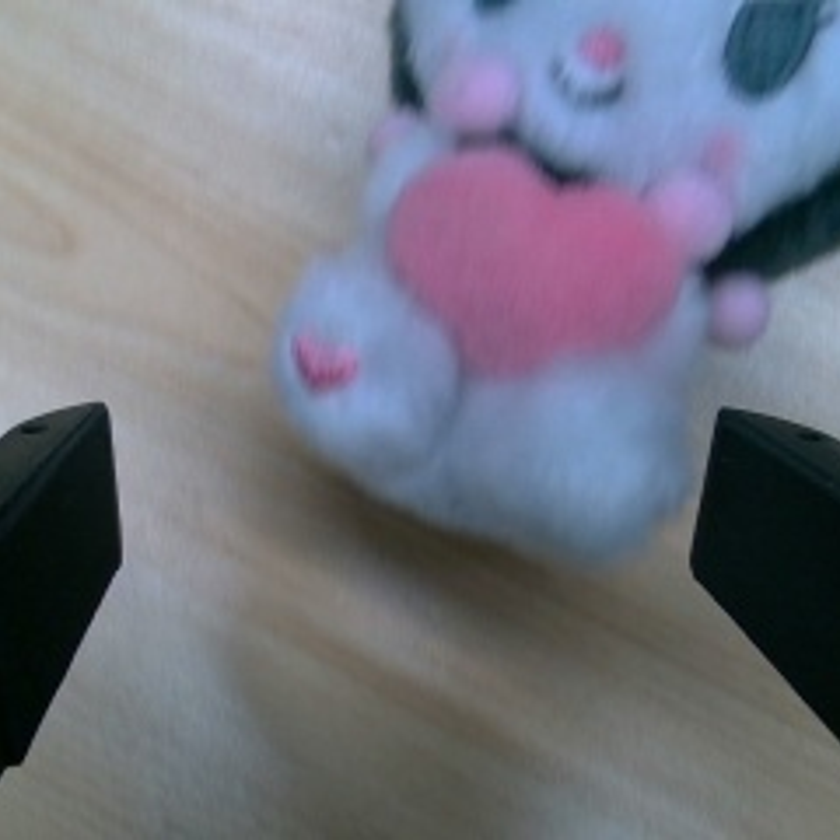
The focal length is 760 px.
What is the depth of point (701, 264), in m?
0.089
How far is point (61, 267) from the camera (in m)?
0.135
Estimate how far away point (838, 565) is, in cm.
7.3
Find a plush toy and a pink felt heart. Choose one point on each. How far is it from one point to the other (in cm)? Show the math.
Plush toy: at (638, 152), depth ≈ 8.5 cm
Pink felt heart: at (547, 267), depth ≈ 7.7 cm
Difference across the image ≈ 1.9 cm
Depth difference = 8.5 − 7.7 = 0.8 cm
Straight-line distance = √(difference across the image² + depth difference²) = √(1.9² + 0.8²) = 2.1 cm
